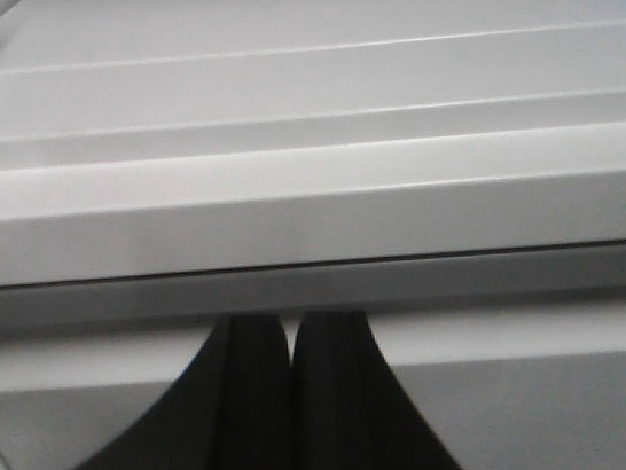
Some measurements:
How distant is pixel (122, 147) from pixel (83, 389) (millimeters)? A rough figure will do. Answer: 81 millimetres
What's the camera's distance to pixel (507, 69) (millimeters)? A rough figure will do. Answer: 191 millimetres
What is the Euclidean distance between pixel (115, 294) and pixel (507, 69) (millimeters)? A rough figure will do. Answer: 145 millimetres
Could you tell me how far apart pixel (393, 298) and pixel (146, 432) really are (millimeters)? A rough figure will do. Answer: 106 millimetres
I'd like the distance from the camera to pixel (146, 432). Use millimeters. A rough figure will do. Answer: 76 millimetres
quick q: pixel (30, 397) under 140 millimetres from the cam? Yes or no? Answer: no
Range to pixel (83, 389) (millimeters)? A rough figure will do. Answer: 186 millimetres
